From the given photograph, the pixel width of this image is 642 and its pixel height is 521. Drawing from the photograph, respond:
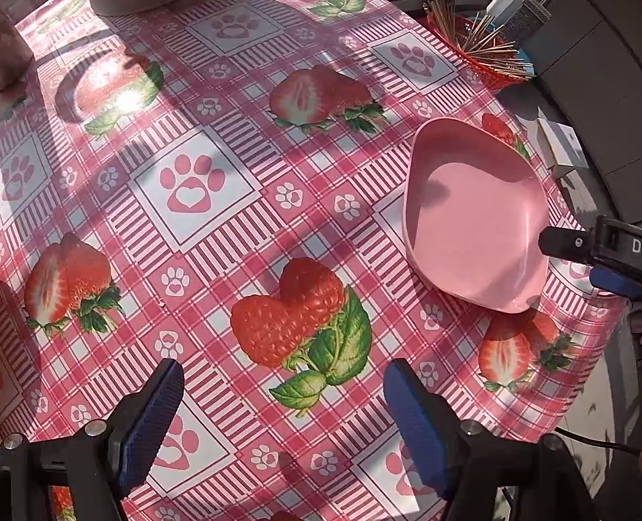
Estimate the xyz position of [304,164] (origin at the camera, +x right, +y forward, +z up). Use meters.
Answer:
(-0.011, 0.217, 0.068)

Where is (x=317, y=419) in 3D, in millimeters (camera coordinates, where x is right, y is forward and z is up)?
(0, 187, -103)

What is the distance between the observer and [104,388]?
0.16 m

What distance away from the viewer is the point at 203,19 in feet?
0.75

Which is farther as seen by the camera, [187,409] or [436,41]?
[436,41]

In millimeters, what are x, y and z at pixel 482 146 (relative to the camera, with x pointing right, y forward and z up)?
(142, 237, 99)

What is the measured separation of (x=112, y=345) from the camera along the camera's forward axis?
16.9 centimetres

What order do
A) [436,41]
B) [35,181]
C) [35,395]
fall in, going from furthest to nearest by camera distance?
[436,41] > [35,181] > [35,395]

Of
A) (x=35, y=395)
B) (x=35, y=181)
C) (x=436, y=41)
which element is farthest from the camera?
(x=436, y=41)

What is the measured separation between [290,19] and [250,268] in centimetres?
25.1

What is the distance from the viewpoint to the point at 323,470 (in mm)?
181

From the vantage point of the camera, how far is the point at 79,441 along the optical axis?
5.3 centimetres

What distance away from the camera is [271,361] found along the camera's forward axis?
0.617 ft

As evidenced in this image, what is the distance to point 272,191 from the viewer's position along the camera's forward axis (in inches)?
8.21

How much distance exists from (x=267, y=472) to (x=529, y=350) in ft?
0.71

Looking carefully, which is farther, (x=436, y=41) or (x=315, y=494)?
(x=436, y=41)

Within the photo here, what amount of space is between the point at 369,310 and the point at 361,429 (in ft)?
0.27

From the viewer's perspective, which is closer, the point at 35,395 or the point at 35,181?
the point at 35,395

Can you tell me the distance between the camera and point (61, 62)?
195 mm

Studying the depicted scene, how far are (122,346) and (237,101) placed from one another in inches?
7.74

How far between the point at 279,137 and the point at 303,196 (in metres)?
0.05

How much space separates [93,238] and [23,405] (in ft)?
0.49

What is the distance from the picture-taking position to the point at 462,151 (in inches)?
9.47
